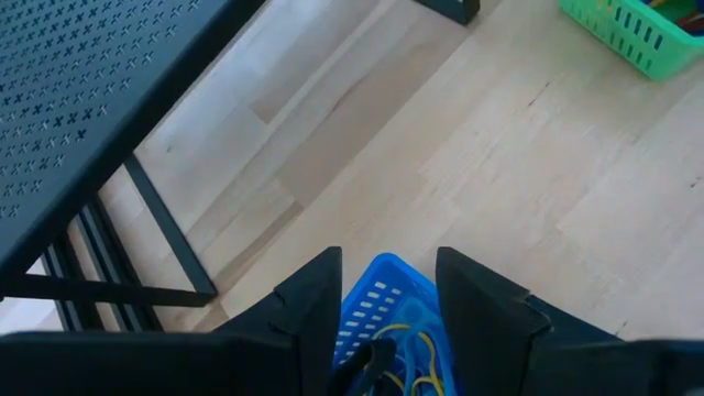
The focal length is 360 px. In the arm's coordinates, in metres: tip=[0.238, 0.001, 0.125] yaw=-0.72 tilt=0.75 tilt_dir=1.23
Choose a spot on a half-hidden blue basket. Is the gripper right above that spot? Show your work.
Half-hidden blue basket: at (392, 297)
Spot straight below the gripper: (427, 288)
Error right in the image: about -0.028 m
Error up in the image: about -0.001 m
Image right, in the arm's axes = (cos(yaw), sin(yaw)) = (cos(-0.72), sin(-0.72)) = (0.752, -0.659)
Image up, in the arm's axes = (-sin(yaw), cos(yaw)) = (0.659, 0.752)
Move = error right * image right + error up * image up = -0.028 * (0.752, -0.659) + (-0.001) * (0.659, 0.752) = (-0.022, 0.018) m
Goal = tip + move = (0.238, 0.001) + (-0.022, 0.018) = (0.216, 0.019) m
Length of the move = sqrt((-0.022)^2 + 0.018^2) = 0.028 m
Lined up (within 0.02 m)? 0.028 >= 0.02, so no
